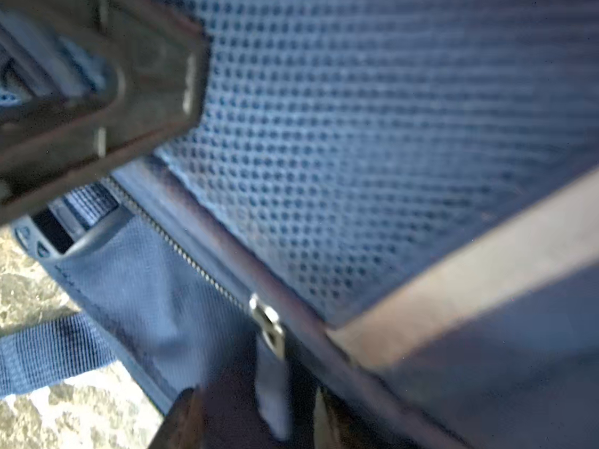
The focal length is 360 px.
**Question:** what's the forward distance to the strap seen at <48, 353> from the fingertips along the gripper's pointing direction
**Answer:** 5.4 centimetres

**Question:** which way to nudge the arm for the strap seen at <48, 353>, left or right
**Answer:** left

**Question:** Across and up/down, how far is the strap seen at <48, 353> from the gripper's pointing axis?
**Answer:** left 9.1 centimetres, down 4.2 centimetres

